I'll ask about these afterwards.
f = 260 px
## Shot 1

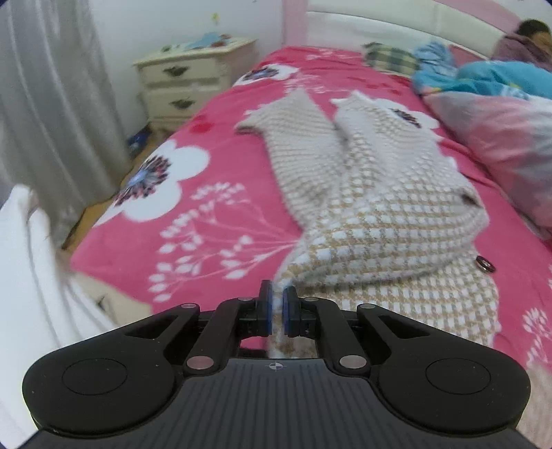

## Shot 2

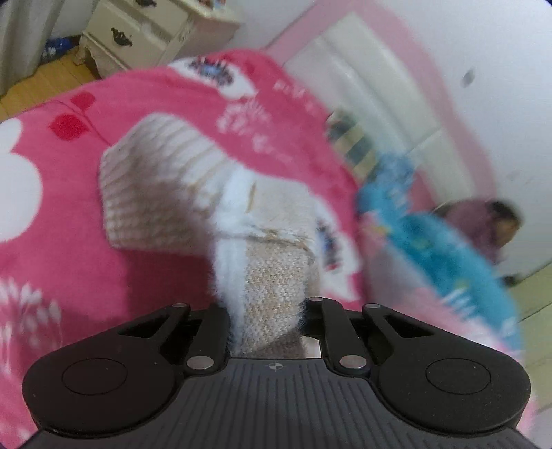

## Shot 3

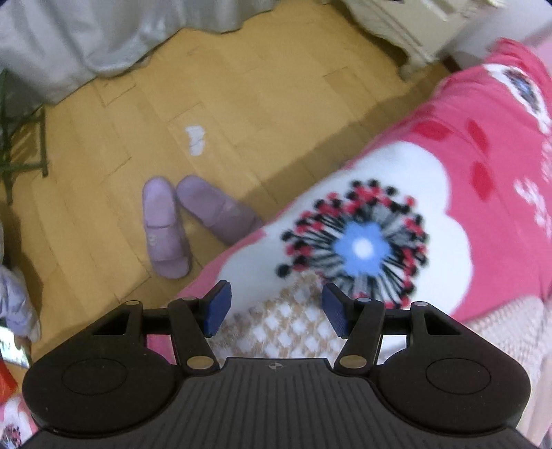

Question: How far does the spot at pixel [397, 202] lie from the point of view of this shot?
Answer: 190 millimetres

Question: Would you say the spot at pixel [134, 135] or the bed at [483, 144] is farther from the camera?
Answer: The spot at pixel [134, 135]

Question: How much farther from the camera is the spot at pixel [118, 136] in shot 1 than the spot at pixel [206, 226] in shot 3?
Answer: 440 millimetres

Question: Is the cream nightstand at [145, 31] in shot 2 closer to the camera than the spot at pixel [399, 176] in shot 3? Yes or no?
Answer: No

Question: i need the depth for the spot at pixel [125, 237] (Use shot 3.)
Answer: 615 millimetres

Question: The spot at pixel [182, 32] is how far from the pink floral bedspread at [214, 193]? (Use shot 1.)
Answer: 1472 millimetres

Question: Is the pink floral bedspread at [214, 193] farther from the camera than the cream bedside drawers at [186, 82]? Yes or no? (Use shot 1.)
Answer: No

